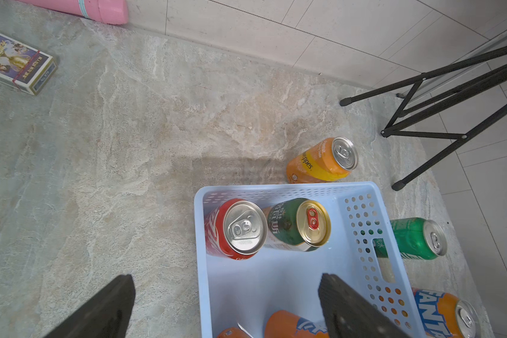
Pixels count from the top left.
Input: Going 0.1m along the direction the fingers point: short of the card box located at (7, 61) still? Answer yes or no.
Output: yes
Input: For the fingers to point straight at the card box located at (7, 61), how much horizontal and vertical travel is needed, in m?
Output: left by 0.298m; up by 0.086m
Input: State the lateral offset of the red can located at (235, 227) with respect to the gripper tips. I need it in m.
Output: right by 0.008m
Input: Along the gripper's pointing direction, would the red can located at (235, 227) lie beyond a 0.16m advance? Answer yes or no.
Output: no
